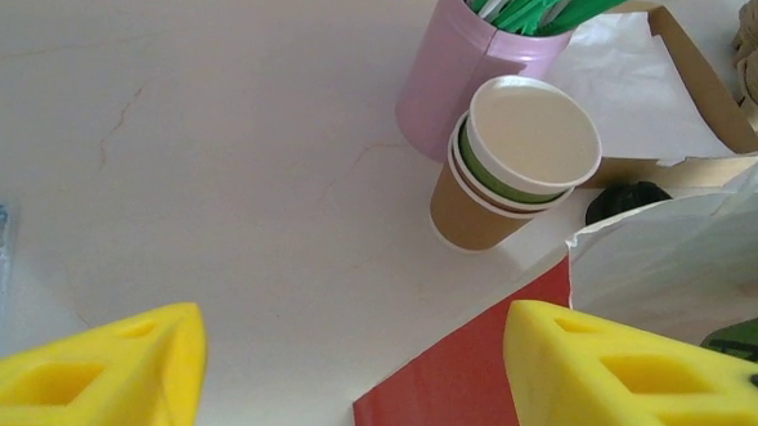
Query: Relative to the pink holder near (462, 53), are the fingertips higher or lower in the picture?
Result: lower
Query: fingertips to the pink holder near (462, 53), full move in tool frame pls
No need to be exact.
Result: right: 81 millimetres, down: 31 millimetres and forward: 291 millimetres
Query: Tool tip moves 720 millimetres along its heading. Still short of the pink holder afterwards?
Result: no
